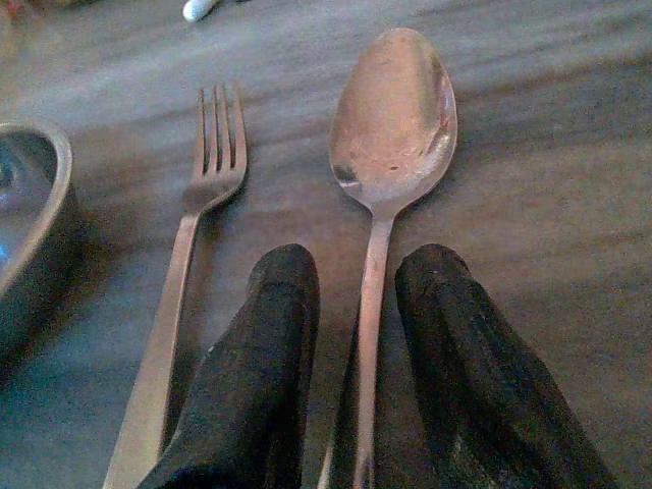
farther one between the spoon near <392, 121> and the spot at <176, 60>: The spot at <176, 60>.
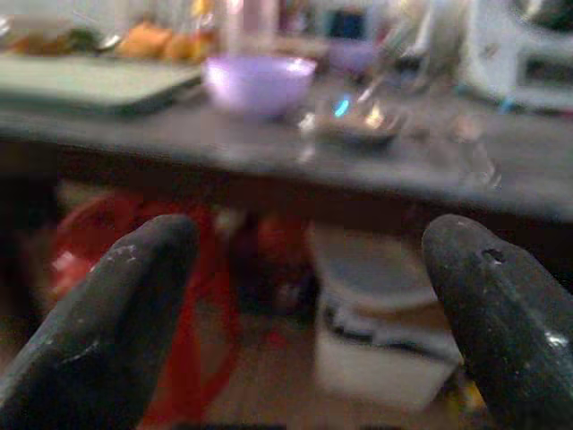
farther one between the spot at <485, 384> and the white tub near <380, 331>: The white tub near <380, 331>.
